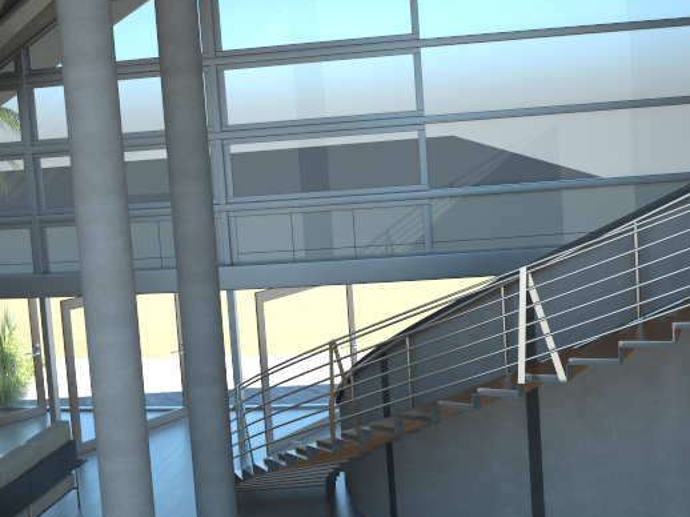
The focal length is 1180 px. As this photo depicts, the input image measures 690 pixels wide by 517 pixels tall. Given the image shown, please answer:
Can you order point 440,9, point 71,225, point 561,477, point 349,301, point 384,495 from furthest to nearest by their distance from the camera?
point 349,301 → point 71,225 → point 440,9 → point 384,495 → point 561,477

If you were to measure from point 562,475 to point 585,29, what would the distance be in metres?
6.23

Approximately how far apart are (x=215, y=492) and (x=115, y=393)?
2.74 m

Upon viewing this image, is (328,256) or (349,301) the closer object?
(328,256)

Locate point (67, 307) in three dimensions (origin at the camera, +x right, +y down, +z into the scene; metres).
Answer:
(-3.46, 0.61, 14.50)

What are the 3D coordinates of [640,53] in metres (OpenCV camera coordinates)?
(3.40, -2.37, 13.98)

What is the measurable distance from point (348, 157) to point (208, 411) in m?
4.64

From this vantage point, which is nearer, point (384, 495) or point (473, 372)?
point (473, 372)

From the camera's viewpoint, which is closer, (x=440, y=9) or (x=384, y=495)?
(x=384, y=495)

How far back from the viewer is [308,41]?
46.3 ft

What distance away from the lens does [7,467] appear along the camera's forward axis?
10963 millimetres

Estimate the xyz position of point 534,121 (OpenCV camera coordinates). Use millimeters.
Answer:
(2215, -1602, 14065)

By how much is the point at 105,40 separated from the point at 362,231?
6.63m

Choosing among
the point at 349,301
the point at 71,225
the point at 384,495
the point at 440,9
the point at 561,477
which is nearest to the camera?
the point at 561,477

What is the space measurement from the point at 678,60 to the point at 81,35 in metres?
8.30

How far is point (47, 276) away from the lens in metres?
14.7

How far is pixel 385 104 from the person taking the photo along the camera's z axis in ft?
46.3

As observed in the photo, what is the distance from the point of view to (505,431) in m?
9.84

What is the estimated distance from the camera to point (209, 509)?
10682 mm

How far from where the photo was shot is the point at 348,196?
1421cm

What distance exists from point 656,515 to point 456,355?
2023 mm

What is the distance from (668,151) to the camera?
14.1m

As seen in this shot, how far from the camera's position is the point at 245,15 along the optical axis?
1415cm
